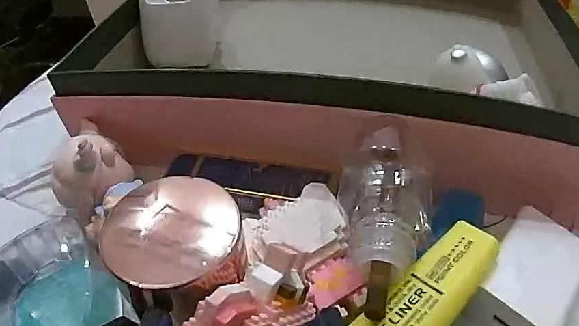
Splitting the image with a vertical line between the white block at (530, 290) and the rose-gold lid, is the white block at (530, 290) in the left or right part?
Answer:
Right.
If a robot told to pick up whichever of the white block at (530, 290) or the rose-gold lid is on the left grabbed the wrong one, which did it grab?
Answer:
The white block.
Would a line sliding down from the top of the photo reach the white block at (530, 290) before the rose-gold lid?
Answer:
No.
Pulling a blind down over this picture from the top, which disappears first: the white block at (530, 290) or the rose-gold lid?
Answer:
The rose-gold lid.
